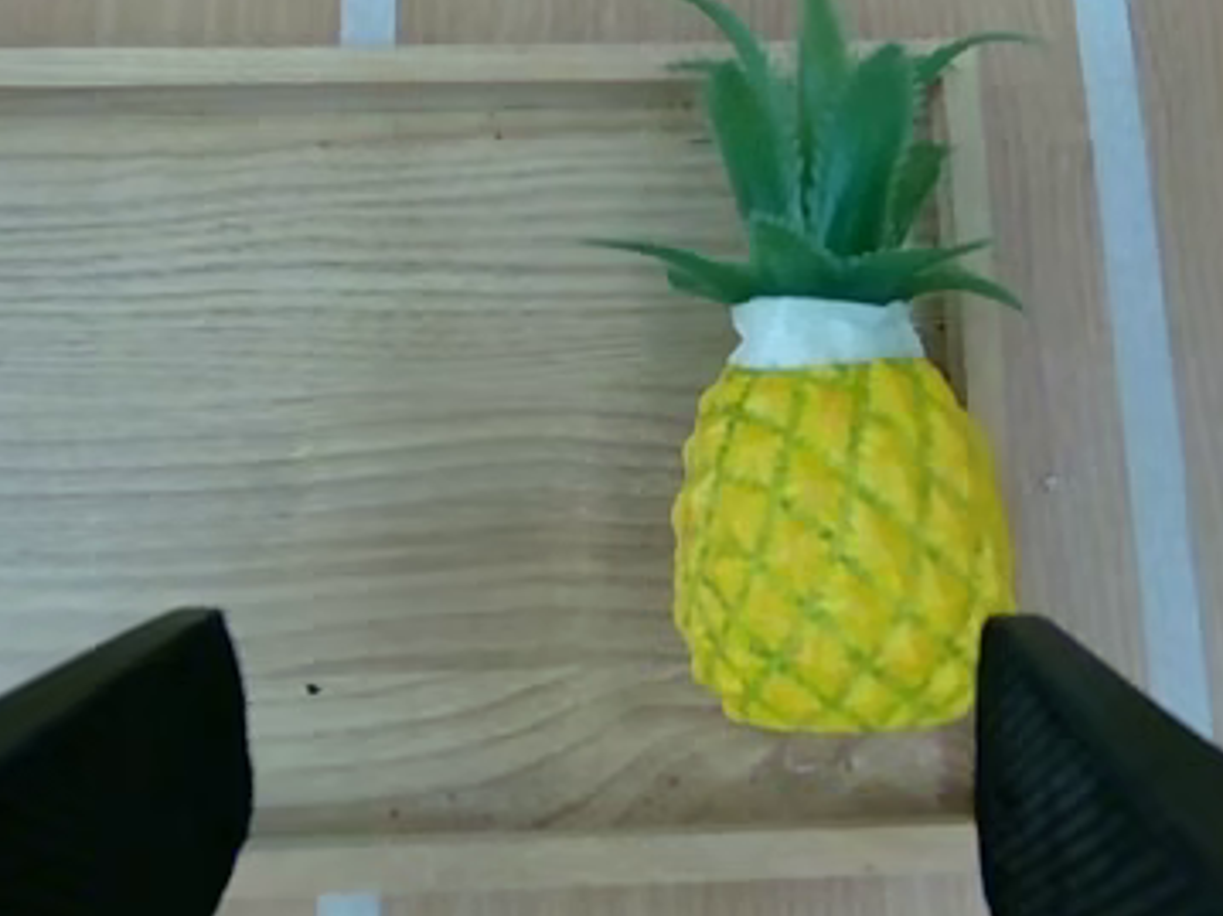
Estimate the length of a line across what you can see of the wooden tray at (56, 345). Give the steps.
Real size ≈ 15.8 cm
Edges: (312, 54), (317, 891)
Size in pixels = √((317 - 312)² + (891 - 54)²) = 837 px
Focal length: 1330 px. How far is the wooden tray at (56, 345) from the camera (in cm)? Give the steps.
Depth = focal length × real size / size in pixels = 1330 × 15.8 / 837 = 25.1 cm
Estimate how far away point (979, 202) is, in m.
0.263
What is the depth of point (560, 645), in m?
0.255
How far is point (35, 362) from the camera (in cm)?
26.3
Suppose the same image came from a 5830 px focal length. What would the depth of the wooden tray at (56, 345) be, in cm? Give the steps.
Depth = focal length × real size / size in pixels = 5830 × 15.8 / 837 = 110.1 cm
